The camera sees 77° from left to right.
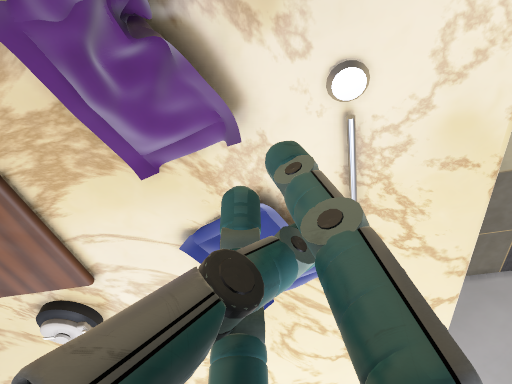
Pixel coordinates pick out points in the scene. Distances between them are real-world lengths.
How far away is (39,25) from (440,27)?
0.310 m

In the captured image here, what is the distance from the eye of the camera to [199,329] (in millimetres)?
66

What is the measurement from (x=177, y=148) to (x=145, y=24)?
0.111 m

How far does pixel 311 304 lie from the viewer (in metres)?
0.516

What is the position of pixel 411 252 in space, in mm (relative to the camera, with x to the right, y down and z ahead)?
(208, 81, 432)

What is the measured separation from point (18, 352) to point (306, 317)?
0.572m

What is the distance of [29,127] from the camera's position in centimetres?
31.5

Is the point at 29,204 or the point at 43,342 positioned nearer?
the point at 29,204

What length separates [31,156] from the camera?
337 millimetres

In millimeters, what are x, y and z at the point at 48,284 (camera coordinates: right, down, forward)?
(-296, 132, 460)

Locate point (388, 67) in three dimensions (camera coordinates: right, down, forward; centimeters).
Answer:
(11.3, -10.6, 27.5)

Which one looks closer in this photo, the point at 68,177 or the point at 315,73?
the point at 315,73

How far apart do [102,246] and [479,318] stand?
1.819m

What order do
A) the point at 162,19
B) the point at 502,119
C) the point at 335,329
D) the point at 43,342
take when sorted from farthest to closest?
the point at 43,342 > the point at 335,329 > the point at 502,119 > the point at 162,19

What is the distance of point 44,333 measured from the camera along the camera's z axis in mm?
515

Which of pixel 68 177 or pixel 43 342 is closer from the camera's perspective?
pixel 68 177

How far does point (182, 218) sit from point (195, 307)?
1.098 ft

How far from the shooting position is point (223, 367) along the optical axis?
0.328 feet

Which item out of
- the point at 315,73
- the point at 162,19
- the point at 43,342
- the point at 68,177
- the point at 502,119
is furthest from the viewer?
the point at 43,342

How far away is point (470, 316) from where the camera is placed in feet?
5.231

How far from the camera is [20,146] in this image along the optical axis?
1.080 feet

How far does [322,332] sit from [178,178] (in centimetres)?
40.1

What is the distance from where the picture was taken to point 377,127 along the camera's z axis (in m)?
0.312
